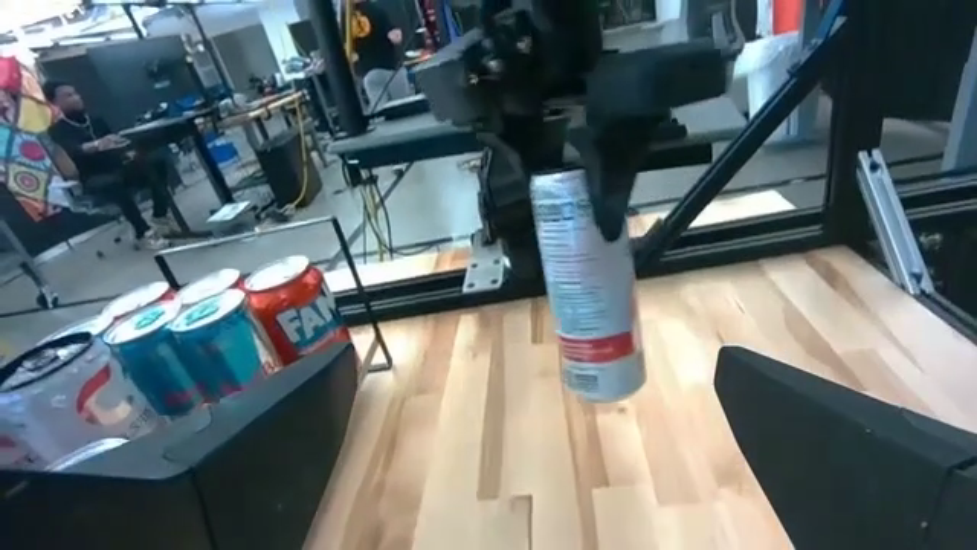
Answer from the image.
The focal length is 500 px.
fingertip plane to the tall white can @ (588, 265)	0.191 m
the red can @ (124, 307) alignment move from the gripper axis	Left 0.317 m and down 0.105 m
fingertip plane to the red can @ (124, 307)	0.276 m
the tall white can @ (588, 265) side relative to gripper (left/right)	Right
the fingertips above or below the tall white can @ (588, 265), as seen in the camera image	Below
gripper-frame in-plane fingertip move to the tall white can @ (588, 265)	Right 0.047 m and down 0.039 m
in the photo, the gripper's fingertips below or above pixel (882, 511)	Above
